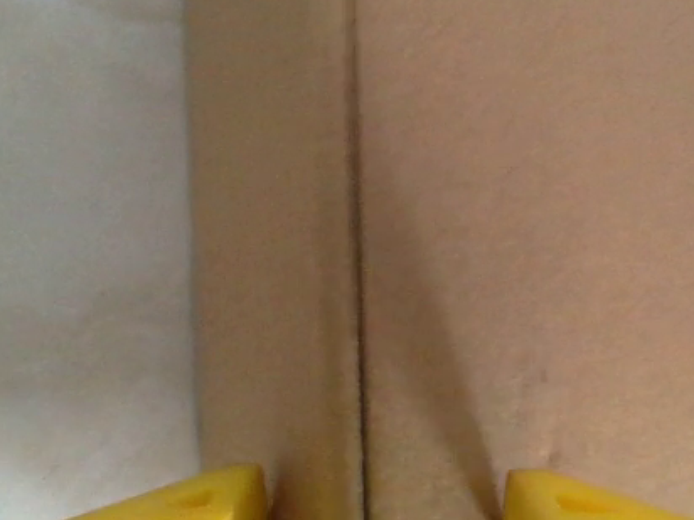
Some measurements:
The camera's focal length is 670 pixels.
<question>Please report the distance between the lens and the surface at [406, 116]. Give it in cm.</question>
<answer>8.6 cm</answer>
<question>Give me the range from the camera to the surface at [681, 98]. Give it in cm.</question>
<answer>11.6 cm</answer>
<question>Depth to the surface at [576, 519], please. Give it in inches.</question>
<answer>2.9 in</answer>
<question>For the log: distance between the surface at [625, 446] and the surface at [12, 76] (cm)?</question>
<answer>11.7 cm</answer>
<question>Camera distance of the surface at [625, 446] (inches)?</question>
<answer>4.3 in</answer>
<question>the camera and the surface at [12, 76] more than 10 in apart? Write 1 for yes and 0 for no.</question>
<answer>0</answer>
